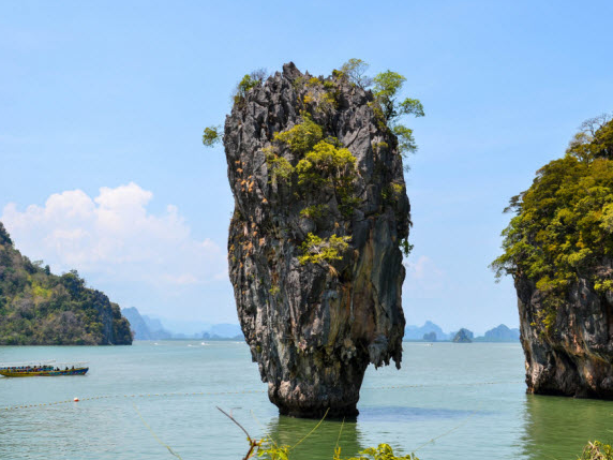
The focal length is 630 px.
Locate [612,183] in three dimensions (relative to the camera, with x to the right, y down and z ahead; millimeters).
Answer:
(17041, -2568, 34812)

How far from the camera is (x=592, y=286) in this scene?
3490 cm

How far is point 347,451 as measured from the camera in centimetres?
2360

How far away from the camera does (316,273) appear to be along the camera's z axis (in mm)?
28059

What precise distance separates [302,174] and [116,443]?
46.7 feet

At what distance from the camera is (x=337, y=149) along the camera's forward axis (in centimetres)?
3023

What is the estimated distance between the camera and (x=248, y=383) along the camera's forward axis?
191 ft

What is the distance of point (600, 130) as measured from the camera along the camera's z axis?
39812 mm

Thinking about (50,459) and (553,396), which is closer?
(50,459)

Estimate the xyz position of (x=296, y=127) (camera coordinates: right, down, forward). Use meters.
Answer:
(-0.47, -4.80, 29.45)

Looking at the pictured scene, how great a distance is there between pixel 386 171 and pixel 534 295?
1553 cm

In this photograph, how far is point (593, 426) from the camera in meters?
28.8

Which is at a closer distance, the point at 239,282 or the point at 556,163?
the point at 239,282

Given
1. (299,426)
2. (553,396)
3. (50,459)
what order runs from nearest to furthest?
(50,459)
(299,426)
(553,396)

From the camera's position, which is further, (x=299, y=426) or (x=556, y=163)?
(x=556, y=163)

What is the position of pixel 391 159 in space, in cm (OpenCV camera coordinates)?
(435, -361, 3208)

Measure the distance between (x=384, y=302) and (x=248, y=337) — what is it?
7.45 m

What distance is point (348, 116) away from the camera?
3137cm

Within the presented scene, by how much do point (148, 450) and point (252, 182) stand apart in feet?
41.3

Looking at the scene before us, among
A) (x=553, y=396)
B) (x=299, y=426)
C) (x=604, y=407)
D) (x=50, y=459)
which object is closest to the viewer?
(x=50, y=459)

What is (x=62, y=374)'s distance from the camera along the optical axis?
62.9m

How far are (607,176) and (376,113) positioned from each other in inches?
546

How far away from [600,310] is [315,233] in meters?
17.4
